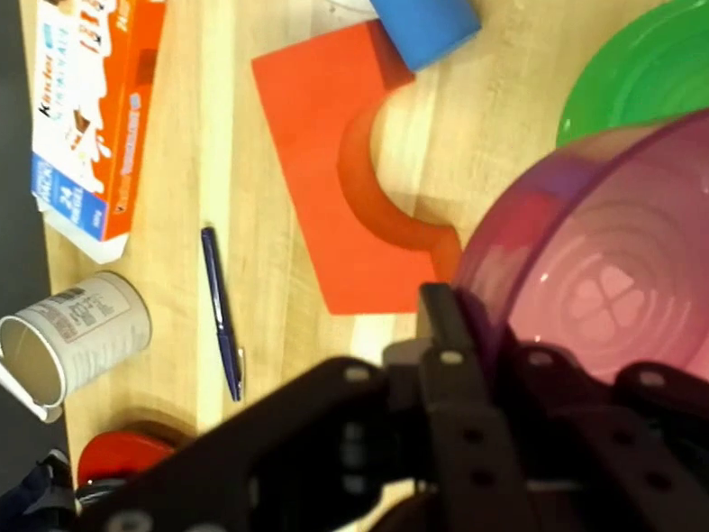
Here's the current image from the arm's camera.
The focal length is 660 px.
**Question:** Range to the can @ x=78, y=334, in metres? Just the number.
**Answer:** 0.505

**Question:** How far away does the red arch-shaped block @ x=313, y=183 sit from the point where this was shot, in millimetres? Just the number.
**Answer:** 364

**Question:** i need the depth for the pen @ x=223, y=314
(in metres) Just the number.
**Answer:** 0.499

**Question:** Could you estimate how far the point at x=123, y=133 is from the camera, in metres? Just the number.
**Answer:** 0.457

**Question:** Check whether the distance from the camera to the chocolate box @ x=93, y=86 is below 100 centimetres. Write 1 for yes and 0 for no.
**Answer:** 1

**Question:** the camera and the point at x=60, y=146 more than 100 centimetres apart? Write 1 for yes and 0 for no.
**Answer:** 0

